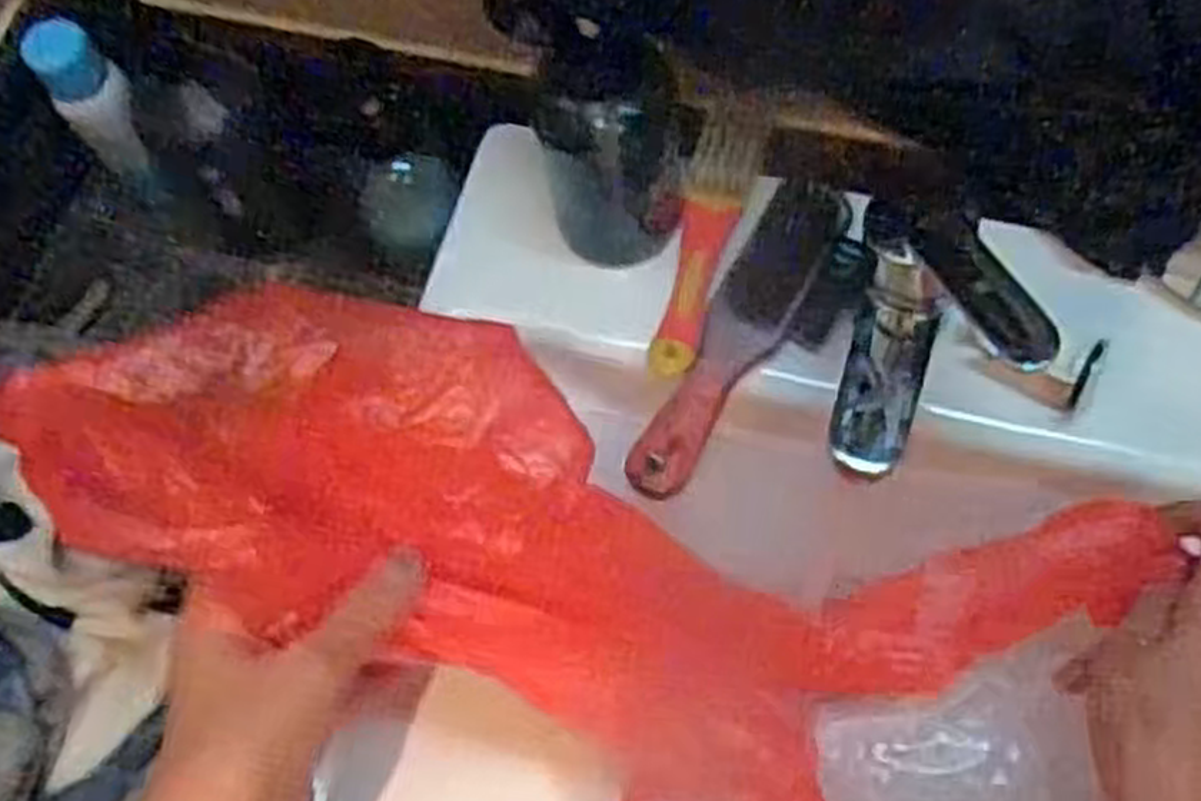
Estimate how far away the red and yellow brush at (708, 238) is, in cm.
52.5
